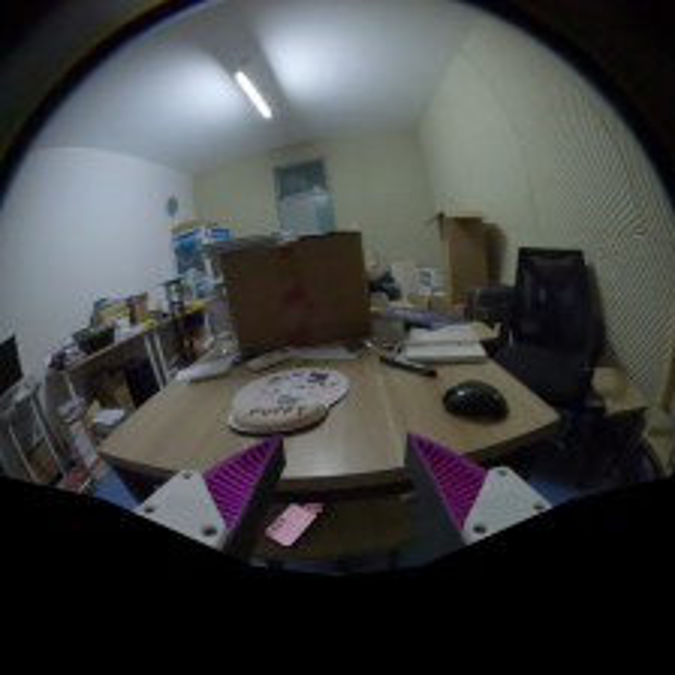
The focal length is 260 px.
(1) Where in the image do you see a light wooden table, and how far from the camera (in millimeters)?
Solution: (363, 438), 337 mm
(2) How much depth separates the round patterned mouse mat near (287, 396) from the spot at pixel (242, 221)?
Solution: About 3472 mm further away.
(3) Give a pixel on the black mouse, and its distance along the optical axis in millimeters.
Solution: (474, 399), 330 mm
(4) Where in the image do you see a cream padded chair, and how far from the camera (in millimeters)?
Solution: This image doesn't seem to have a cream padded chair in it.
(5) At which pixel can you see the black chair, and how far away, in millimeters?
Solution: (552, 314), 1043 mm
